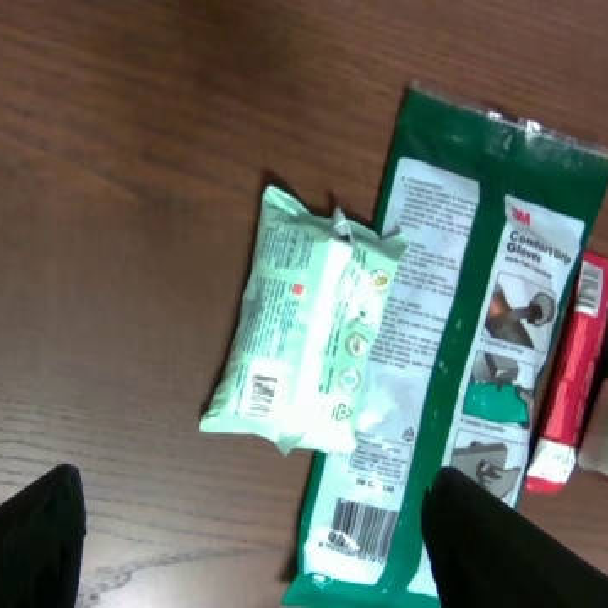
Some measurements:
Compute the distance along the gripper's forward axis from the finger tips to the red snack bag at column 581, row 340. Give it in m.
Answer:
0.226
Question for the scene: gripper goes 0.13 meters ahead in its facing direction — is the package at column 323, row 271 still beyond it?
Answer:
Yes
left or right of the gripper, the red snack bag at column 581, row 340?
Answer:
right
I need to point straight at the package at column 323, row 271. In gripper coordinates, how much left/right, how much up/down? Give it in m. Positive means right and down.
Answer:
[0.036, 0.035]
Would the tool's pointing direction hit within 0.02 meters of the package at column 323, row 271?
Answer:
No
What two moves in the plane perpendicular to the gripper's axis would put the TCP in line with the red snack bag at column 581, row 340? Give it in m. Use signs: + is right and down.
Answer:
[0.207, 0.098]
